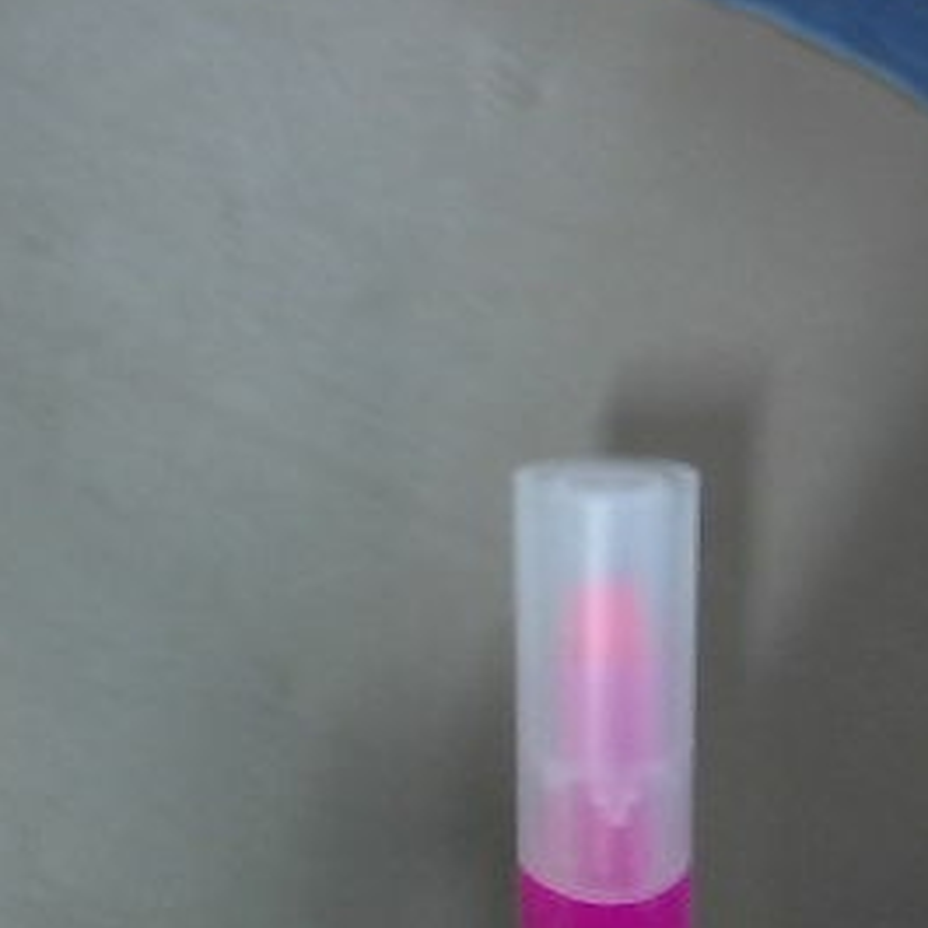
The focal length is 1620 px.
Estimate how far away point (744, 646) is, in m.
0.17
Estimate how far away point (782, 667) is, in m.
0.17
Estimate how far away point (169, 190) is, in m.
0.17
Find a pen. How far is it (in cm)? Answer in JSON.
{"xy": [600, 530], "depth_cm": 13.7}
